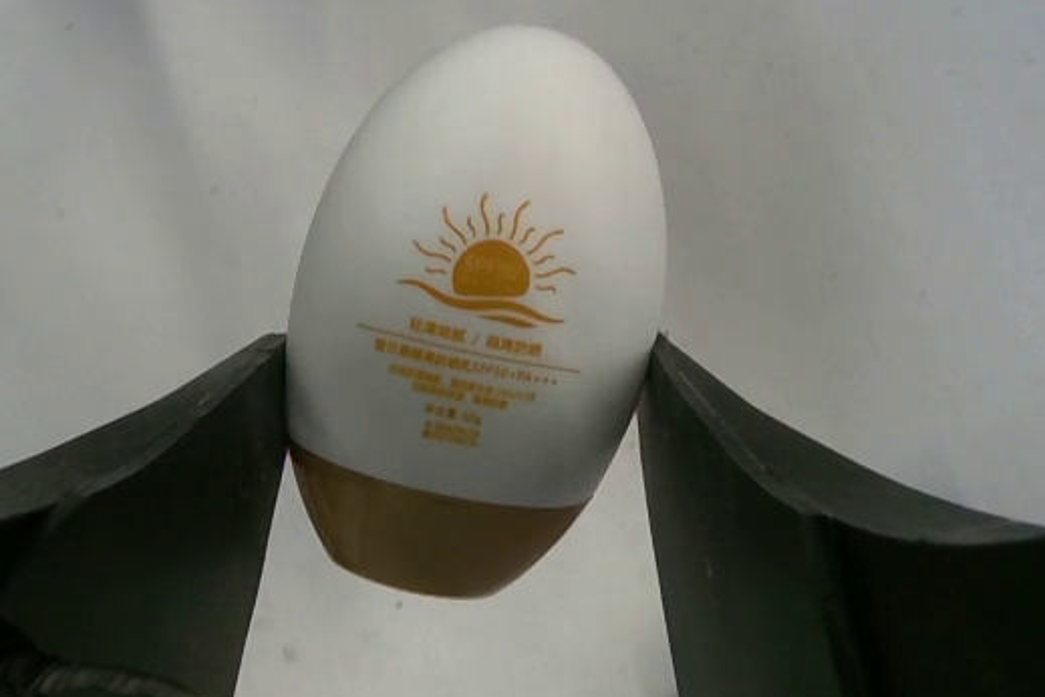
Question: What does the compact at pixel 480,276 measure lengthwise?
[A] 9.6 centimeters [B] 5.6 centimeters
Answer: [A] 9.6 centimeters

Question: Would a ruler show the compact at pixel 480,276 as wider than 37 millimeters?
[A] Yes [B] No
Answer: [A] Yes

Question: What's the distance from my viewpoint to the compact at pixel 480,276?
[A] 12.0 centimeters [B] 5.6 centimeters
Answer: [A] 12.0 centimeters

